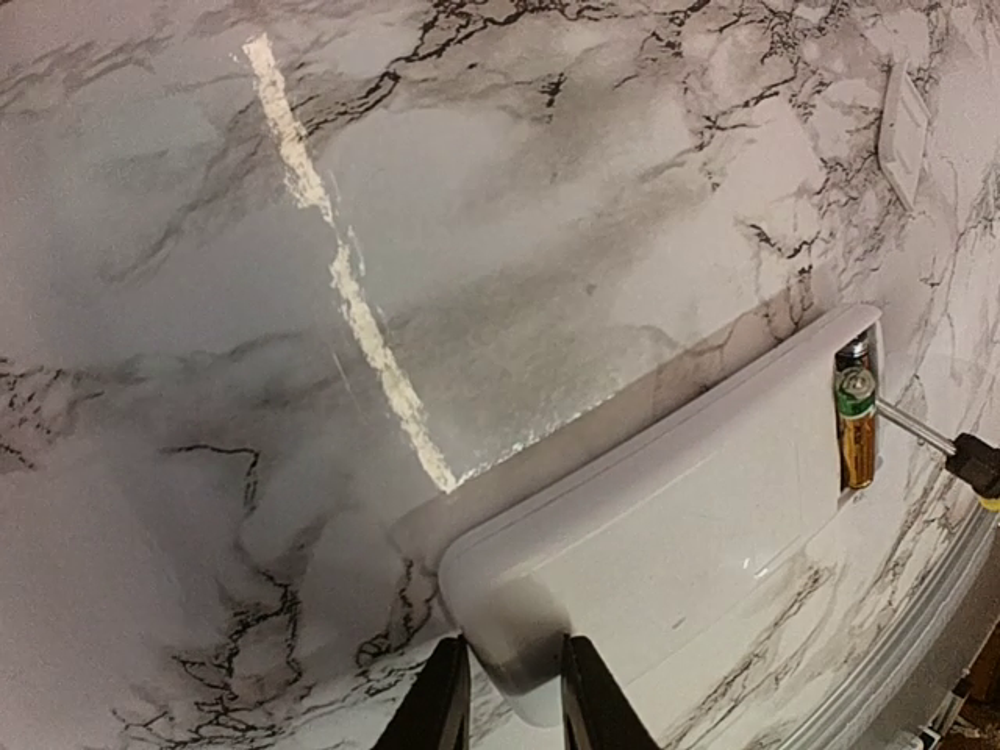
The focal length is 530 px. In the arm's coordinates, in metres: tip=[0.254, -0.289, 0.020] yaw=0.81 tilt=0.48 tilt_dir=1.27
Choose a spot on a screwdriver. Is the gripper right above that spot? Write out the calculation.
Screwdriver: at (966, 461)
Where the gripper would land: (515, 659)
Error right in the image ≈ 0.119 m
Error up in the image ≈ 0.027 m
Image right, in the arm's axes = (cos(yaw), sin(yaw)) = (cos(0.81), sin(0.81)) = (0.689, 0.724)
Image up, in the arm's axes = (-sin(yaw), cos(yaw)) = (-0.724, 0.689)
Move = error right * image right + error up * image up = 0.119 * (0.689, 0.724) + 0.027 * (-0.724, 0.689) = (0.062, 0.105) m
Target = tip + move = (0.254, -0.289) + (0.062, 0.105) = (0.316, -0.184) m
Distance to move = sqrt(0.062^2 + 0.105^2) = 0.122 m
Lined up (within 0.02 m)? 0.122 >= 0.02, so no
